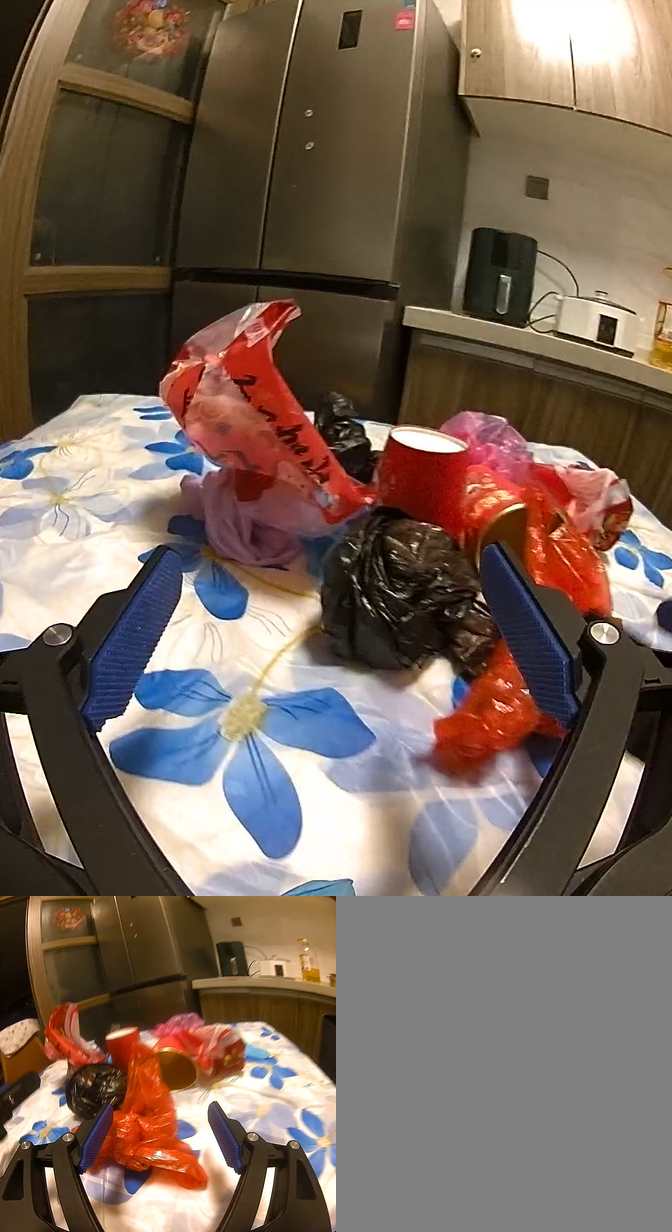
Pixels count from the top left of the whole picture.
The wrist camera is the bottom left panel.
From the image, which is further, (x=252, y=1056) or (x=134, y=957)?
(x=134, y=957)

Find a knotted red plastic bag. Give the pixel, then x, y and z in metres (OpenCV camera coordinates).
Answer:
[147,1128], at (-0.016, 0.053, 0.122)

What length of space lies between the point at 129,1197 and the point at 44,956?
146.4cm

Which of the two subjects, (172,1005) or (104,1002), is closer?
(172,1005)

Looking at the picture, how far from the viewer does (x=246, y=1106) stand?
6.99 inches

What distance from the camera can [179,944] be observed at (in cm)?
74.2

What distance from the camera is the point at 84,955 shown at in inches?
40.09

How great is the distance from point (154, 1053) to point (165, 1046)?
0.213ft

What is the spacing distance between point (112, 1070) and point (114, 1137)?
0.108 m

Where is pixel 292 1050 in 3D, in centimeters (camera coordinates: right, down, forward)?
(28.9, -3.1, 28.7)

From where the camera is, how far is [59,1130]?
16.8cm

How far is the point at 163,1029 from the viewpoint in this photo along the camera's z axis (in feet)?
1.012

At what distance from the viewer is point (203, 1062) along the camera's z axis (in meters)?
0.209

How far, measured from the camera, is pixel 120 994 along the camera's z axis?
1.141 meters

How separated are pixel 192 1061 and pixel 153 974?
2.897 feet

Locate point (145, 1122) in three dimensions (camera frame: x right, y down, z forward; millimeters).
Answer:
(-18, 49, 126)

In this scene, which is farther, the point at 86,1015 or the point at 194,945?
the point at 86,1015

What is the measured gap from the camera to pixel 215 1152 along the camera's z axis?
138 mm
